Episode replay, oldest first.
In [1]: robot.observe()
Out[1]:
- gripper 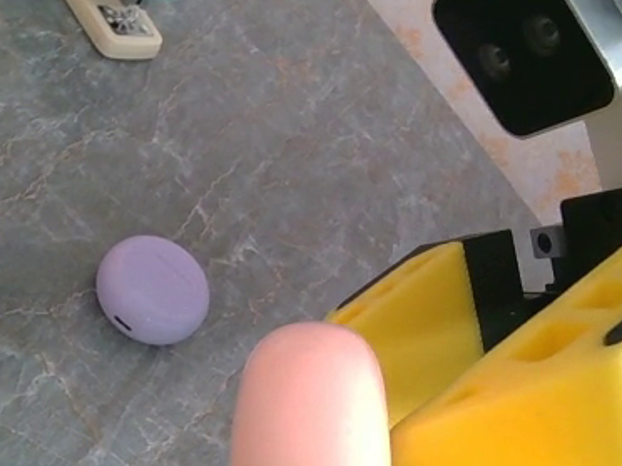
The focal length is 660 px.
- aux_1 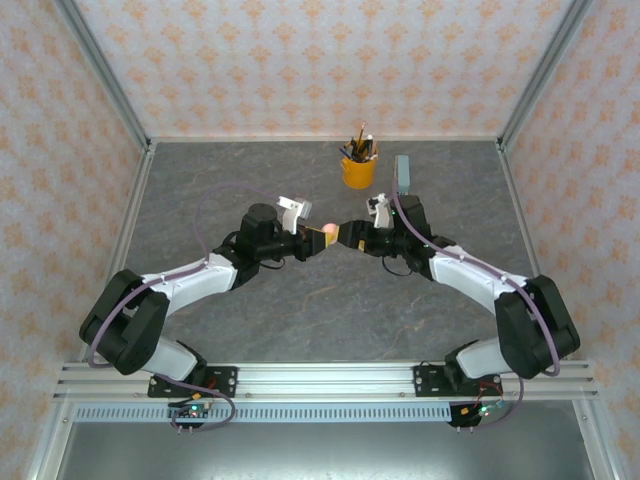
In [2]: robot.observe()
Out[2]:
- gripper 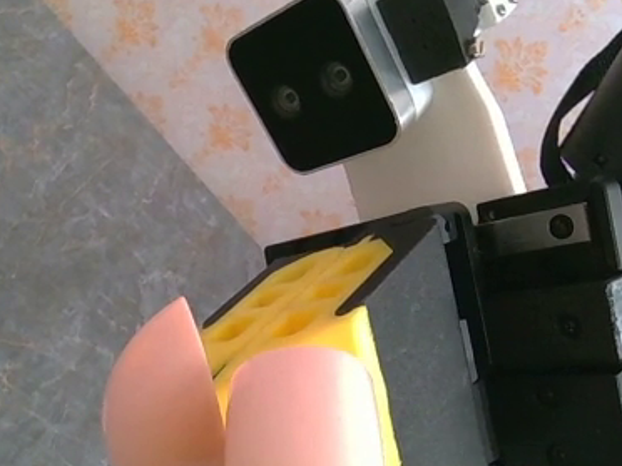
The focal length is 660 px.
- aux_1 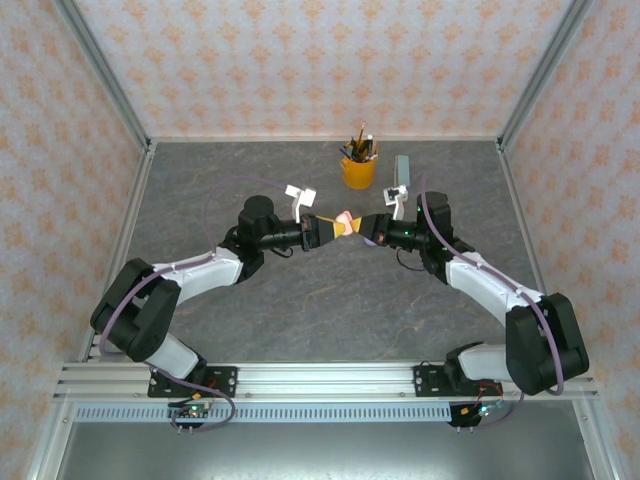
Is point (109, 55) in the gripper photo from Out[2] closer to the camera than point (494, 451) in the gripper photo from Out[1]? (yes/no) no
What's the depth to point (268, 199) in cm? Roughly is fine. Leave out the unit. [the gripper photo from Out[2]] 70
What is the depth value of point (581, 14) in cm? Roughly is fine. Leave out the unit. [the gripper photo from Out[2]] 58
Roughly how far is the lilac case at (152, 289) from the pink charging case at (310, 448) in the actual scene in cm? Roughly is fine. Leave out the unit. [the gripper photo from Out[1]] 21
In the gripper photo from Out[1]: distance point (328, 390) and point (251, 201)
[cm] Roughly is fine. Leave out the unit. 30
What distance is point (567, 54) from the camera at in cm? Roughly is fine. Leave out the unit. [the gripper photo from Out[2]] 59
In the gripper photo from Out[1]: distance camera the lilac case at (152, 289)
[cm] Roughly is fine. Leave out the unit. 27
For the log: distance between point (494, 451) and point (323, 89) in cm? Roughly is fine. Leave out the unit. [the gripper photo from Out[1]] 43
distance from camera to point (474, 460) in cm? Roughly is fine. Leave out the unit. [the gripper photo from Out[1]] 9
